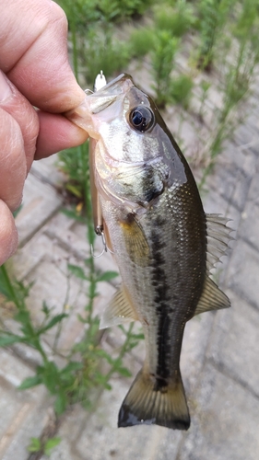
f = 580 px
the weed near (163,64) depth (centimeters) ... 145
